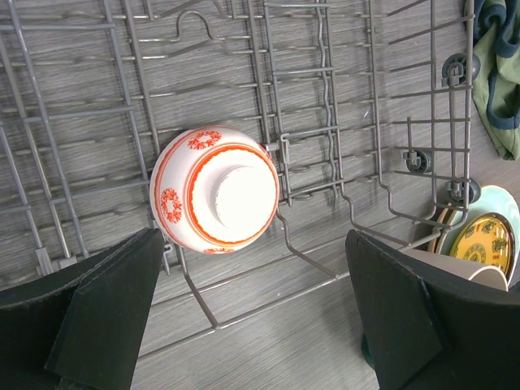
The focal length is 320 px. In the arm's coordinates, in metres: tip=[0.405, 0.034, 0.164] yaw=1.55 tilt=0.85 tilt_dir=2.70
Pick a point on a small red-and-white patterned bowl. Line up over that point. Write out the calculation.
Small red-and-white patterned bowl: pixel (215, 187)
Spot straight below the gripper: (201, 208)
Error right in the image ≈ 0.008 m
Error up in the image ≈ 0.015 m
Image right, in the arm's axes = (cos(yaw), sin(yaw)) = (cos(1.55), sin(1.55)) = (0.021, 1.000)
Image up, in the arm's axes = (-sin(yaw), cos(yaw)) = (-1.000, 0.021)
Move = error right × image right + error up × image up = 0.008 × (0.021, 1.000) + 0.015 × (-1.000, 0.021) = (-0.015, 0.008) m
Goal = tip + move = (0.405, 0.034) + (-0.015, 0.008) = (0.390, 0.042) m
Distance to move = √((-0.015)² + 0.008²) = 0.017 m
Lined up to begin with (within 0.02 m)? 0.017 < 0.02, so yes
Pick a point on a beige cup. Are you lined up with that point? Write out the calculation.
Beige cup: pixel (488, 275)
Spot straight below the gripper: (201, 208)
Error right in the image ≈ 0.258 m
Error up in the image ≈ -0.075 m
Image right, in the arm's axes = (cos(yaw), sin(yaw)) = (cos(1.55), sin(1.55)) = (0.021, 1.000)
Image up, in the arm's axes = (-sin(yaw), cos(yaw)) = (-1.000, 0.021)
Move = error right × image right + error up × image up = 0.258 × (0.021, 1.000) + (-0.075) × (-1.000, 0.021) = (0.080, 0.256) m
Goal = tip + move = (0.405, 0.034) + (0.080, 0.256) = (0.485, 0.290) m
Distance to move = √(0.080² + 0.256²) = 0.268 m
Lined up (within 0.02 m)? 0.268 ≥ 0.02, so no
